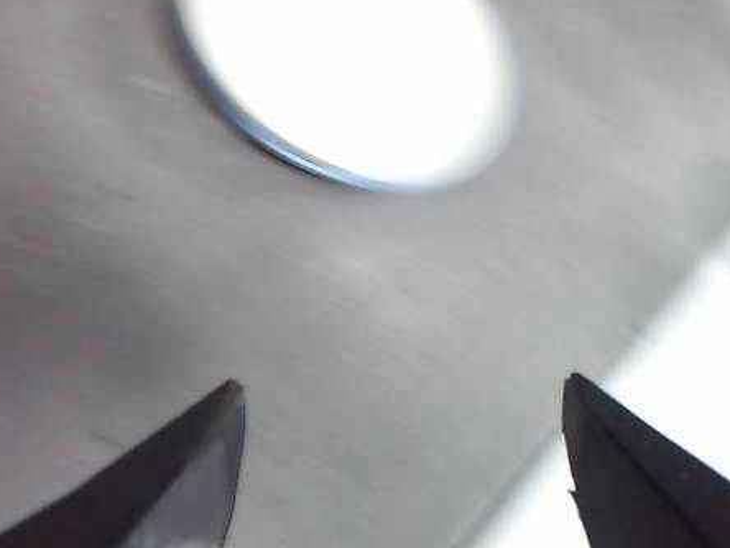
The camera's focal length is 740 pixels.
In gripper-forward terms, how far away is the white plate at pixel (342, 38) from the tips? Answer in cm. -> 38 cm.
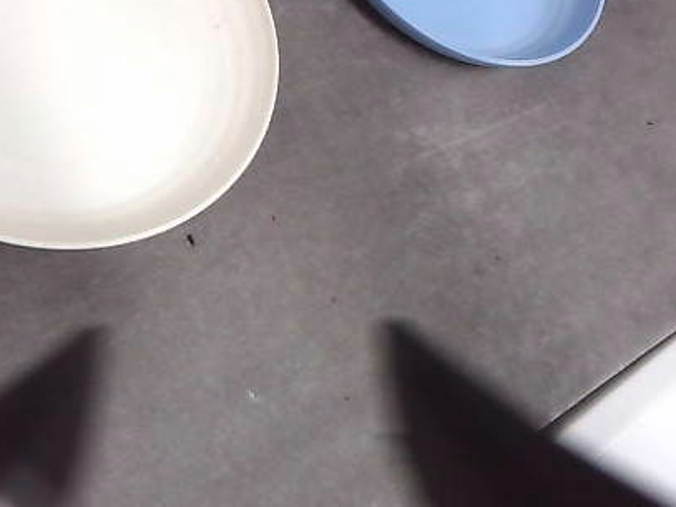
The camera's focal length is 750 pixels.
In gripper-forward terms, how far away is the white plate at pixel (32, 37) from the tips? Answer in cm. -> 24 cm.
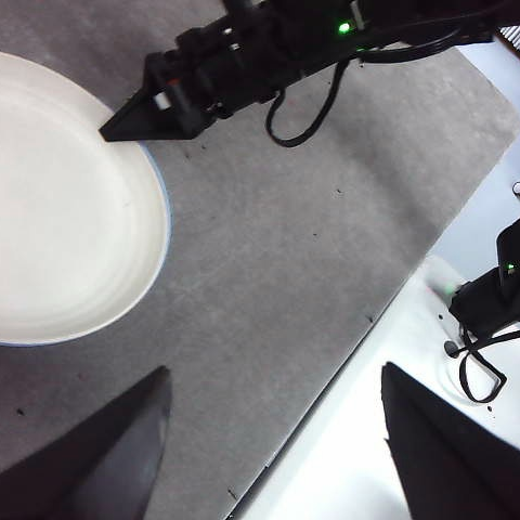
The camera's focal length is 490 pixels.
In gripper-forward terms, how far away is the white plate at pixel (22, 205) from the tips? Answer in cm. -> 22 cm.
